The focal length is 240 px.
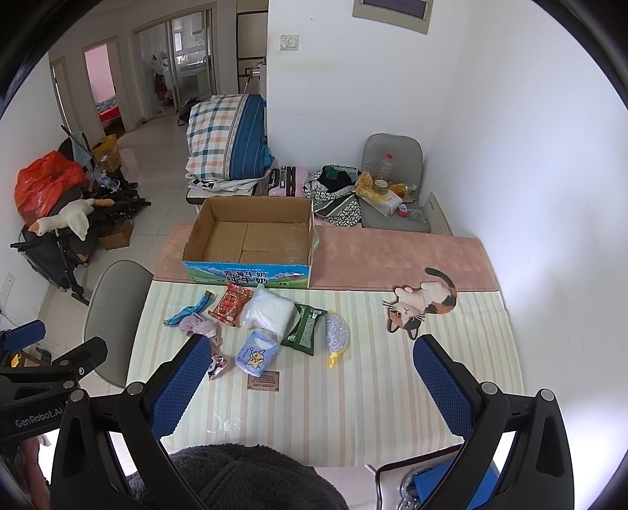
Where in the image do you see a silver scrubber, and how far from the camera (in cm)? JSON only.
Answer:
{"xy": [336, 336], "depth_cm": 55.4}

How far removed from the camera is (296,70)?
3.011ft

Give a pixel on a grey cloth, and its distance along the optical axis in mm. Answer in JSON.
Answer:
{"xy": [200, 328], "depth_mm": 526}

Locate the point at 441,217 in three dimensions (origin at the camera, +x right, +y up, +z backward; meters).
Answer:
(0.693, 0.266, -1.151)

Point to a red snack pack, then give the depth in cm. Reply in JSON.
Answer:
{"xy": [230, 305], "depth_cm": 57.7}

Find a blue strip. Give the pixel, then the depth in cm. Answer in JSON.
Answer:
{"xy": [188, 310], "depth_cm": 57.2}

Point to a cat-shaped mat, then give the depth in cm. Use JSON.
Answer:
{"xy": [422, 308], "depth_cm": 64.7}

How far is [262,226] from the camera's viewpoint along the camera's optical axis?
2.525 ft

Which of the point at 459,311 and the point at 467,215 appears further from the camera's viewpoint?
the point at 467,215

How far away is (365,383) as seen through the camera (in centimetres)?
52.3

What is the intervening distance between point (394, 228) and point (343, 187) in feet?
1.282

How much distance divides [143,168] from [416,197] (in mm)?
2909

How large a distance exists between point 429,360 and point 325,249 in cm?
65.3

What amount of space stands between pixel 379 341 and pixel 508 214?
0.674 metres

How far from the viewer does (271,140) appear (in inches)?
49.96

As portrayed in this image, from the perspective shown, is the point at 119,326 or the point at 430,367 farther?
the point at 119,326

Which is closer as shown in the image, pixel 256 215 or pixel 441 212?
pixel 256 215

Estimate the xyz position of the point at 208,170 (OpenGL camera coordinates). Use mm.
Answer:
(-594, 552, -1225)

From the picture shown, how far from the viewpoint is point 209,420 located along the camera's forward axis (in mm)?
439

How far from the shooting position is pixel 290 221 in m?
0.776

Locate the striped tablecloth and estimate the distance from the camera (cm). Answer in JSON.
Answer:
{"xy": [353, 392], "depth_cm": 50.9}

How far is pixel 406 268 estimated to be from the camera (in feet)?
2.383

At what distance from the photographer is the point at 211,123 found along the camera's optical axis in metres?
1.139
